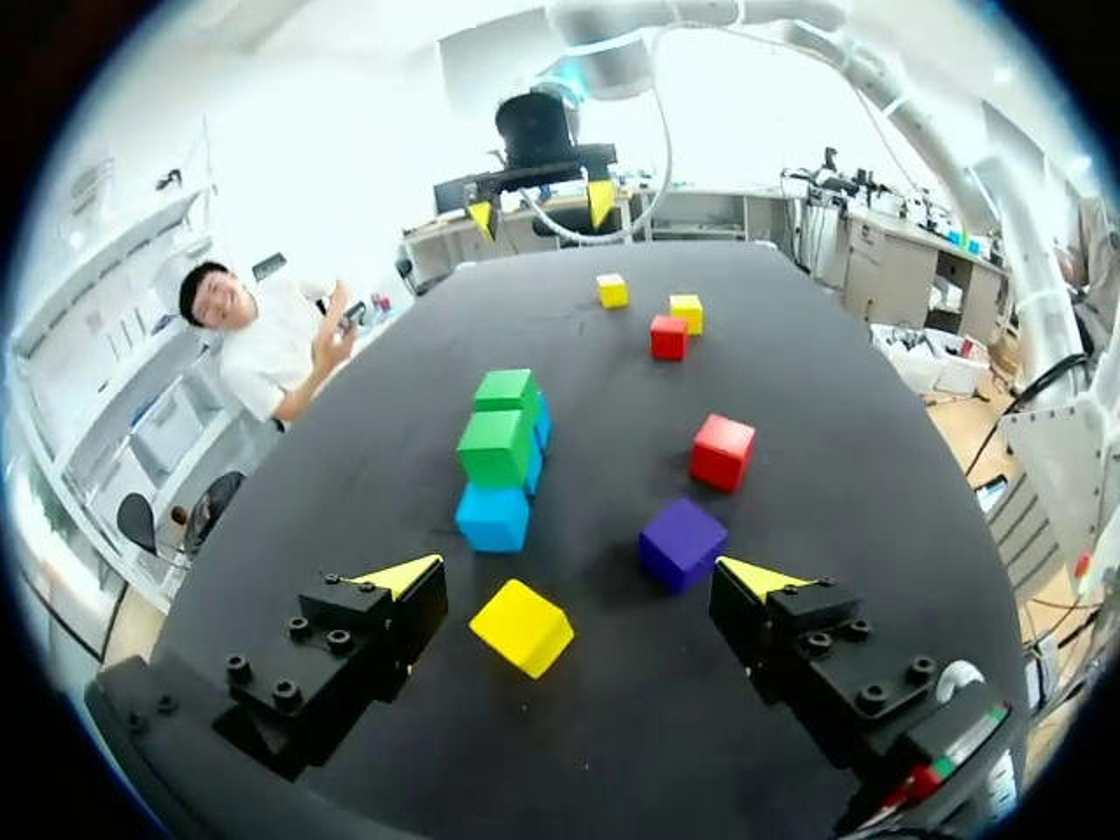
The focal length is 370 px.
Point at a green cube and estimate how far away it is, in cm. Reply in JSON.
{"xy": [496, 445], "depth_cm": 18.1}
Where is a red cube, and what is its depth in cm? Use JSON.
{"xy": [721, 445], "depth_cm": 19.7}
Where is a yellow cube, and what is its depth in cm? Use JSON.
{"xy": [522, 625], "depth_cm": 13.7}
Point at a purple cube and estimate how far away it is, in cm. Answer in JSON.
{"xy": [683, 543], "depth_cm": 15.6}
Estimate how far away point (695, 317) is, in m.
0.345
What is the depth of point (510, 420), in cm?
19.4
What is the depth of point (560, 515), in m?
0.216
